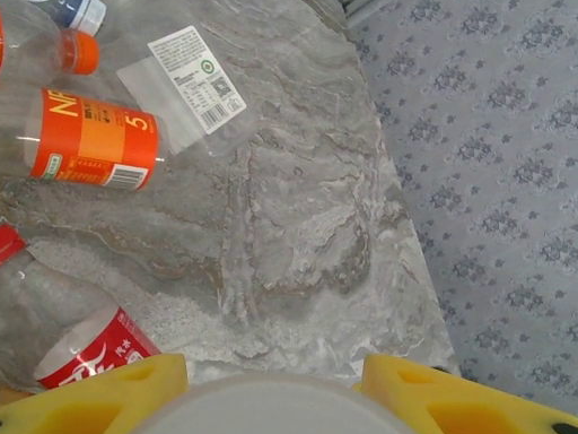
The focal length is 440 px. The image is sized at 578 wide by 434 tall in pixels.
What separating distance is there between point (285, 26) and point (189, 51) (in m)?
0.245

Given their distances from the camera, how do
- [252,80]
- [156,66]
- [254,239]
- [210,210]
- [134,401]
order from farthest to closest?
[252,80] > [254,239] > [210,210] > [156,66] > [134,401]

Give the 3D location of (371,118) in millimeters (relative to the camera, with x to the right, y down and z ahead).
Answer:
(125, -149, 674)

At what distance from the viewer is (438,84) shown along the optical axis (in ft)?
2.291

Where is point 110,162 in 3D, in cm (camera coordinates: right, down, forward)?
(-11.9, -3.6, 28.7)

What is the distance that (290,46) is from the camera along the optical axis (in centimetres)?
56.9

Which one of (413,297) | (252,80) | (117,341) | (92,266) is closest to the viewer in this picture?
(117,341)

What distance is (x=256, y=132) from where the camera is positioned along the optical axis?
482mm

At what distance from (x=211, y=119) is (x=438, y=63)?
0.467m

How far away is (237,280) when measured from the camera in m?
0.410

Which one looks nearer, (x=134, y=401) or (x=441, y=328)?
(x=134, y=401)

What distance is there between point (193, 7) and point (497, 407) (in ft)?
1.580

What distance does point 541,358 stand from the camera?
658 millimetres

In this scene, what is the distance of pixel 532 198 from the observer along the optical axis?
0.639 m

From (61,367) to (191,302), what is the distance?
13.7 cm

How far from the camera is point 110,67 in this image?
1.163ft

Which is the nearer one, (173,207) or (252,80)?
(173,207)

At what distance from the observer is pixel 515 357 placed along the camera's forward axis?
68.1cm

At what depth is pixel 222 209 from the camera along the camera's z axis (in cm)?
41.9

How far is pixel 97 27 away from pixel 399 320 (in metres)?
0.479

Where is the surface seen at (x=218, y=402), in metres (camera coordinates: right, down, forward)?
(-0.010, 0.026, 0.062)

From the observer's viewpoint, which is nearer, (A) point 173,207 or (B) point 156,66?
(B) point 156,66

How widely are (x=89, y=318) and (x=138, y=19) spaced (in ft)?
0.755
